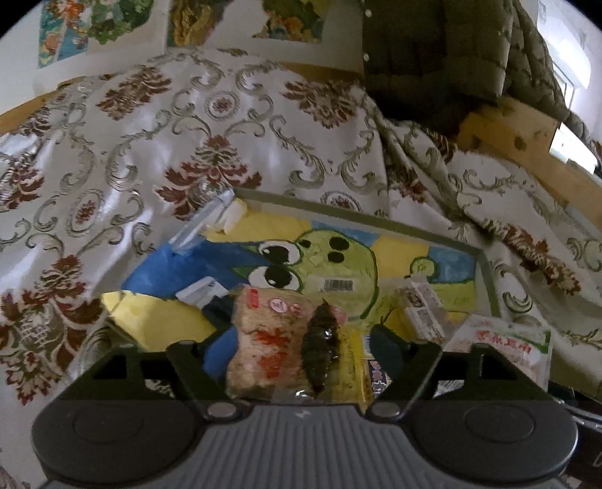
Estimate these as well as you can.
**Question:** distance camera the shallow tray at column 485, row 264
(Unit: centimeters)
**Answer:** 29.1 centimeters

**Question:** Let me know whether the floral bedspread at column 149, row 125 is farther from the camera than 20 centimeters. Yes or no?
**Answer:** yes

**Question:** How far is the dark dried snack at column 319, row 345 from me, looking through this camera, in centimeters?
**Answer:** 18.8 centimeters

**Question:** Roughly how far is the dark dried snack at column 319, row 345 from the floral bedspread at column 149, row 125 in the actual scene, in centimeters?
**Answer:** 44.6 centimeters

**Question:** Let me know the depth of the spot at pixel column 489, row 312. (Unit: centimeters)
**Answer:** 24.9 centimeters

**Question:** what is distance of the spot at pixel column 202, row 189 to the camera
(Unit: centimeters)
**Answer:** 38.6 centimeters

